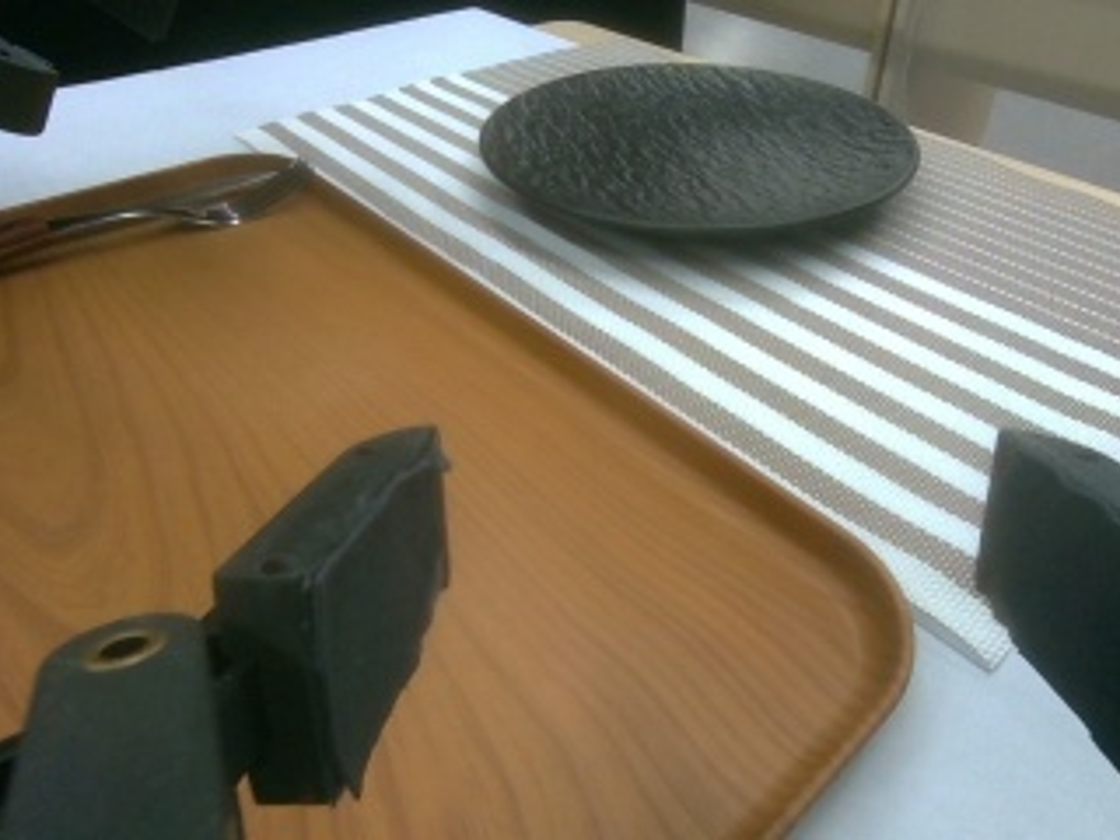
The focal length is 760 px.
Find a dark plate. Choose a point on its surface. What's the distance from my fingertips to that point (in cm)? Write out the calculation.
Where the fingertips would meet: at (702, 464), depth ≈ 11.2 cm
Dark plate: at (652, 148), depth ≈ 38.1 cm
Ahead = object depth - fingertip depth = 38.1 - 11.2 = 26.9 cm
Right of the fingertips ≈ -0.4 cm
Down from the fingertips ≈ -14.2 cm
Total distance = √(ahead² + right² + down²) = √(26.9² + (-0.4)² + (-14.2)²) = 30.4 cm
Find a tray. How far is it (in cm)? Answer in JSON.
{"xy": [666, 659], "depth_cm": 17.6}
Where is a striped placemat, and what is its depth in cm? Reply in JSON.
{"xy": [848, 348], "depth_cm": 27.4}
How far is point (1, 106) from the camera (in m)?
0.212
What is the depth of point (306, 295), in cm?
28.7
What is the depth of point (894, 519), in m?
0.214
